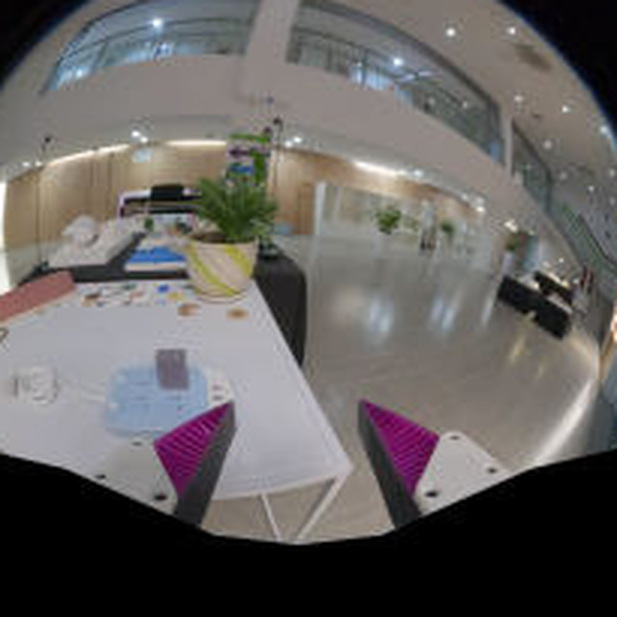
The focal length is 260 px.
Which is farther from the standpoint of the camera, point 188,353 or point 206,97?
point 206,97

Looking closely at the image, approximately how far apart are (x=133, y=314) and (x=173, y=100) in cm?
364.2

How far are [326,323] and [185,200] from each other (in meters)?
2.725

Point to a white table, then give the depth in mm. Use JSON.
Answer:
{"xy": [82, 377], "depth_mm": 282}

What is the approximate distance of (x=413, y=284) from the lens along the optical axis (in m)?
3.888

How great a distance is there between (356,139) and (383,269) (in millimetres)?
2265

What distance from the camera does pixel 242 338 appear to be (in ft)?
1.595

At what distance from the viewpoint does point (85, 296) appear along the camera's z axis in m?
0.509

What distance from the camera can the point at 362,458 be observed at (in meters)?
1.118

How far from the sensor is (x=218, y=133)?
11.688 feet

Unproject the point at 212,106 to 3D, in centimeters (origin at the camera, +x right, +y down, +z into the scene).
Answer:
(-126.4, -271.8, 256.2)

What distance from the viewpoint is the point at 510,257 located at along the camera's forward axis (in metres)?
5.195

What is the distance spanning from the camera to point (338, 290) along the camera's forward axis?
10.309ft

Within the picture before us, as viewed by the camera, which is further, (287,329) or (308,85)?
(308,85)

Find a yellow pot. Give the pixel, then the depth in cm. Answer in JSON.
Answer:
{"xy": [227, 248], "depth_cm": 52.1}

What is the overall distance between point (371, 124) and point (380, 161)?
4.482ft

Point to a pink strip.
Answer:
(28,302)

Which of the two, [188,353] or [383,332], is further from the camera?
[383,332]

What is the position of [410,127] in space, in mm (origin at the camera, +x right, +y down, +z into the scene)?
(1847, -3171, 3555)

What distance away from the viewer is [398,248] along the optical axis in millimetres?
6817
